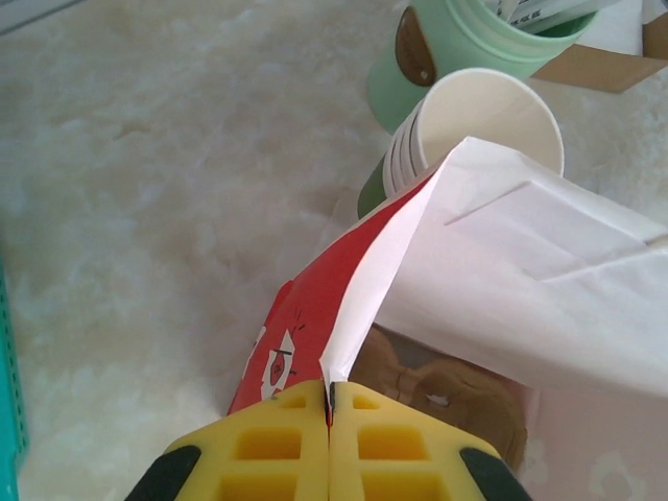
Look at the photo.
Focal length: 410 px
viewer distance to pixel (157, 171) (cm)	32.7
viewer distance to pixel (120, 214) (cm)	31.7
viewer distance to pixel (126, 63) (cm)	33.4
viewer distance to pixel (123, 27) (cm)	33.8
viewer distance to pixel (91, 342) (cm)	29.9
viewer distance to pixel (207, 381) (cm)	31.3
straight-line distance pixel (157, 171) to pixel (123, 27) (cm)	12.8
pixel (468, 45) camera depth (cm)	25.2
